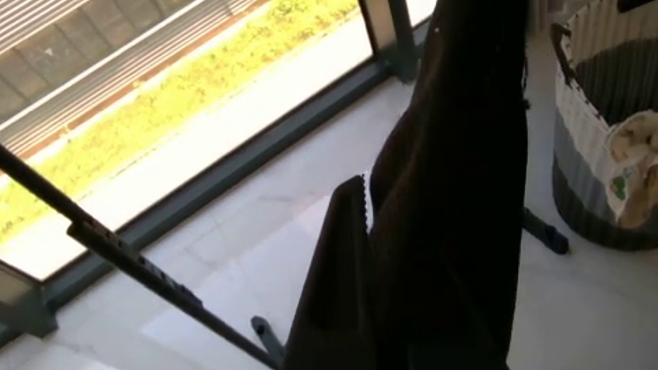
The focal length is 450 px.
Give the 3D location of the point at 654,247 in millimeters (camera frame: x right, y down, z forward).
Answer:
(675, 130, 916)

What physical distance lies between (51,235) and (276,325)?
2.293 ft

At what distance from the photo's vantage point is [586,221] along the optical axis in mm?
927

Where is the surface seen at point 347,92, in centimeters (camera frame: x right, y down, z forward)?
(5.7, -27.3, 134.3)

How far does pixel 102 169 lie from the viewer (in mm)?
1273

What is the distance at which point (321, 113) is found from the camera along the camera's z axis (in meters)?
1.334

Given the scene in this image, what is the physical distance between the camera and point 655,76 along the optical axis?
942 millimetres

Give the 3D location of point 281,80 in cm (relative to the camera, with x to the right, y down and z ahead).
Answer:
(-14.2, -31.8, 138.2)

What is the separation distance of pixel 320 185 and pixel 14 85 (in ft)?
2.478

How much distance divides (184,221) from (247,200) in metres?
0.193

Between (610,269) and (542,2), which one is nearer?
(610,269)

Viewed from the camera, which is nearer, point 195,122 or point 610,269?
point 610,269

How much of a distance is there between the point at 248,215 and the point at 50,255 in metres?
0.562

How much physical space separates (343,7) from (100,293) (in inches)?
41.65

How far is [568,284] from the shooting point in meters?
0.930

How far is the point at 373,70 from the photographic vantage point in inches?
53.80

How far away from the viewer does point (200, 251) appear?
3.995 ft

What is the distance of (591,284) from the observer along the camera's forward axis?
91.5cm

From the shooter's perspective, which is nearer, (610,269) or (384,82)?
(610,269)

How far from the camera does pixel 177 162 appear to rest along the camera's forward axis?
1328mm

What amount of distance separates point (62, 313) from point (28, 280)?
12.3 centimetres
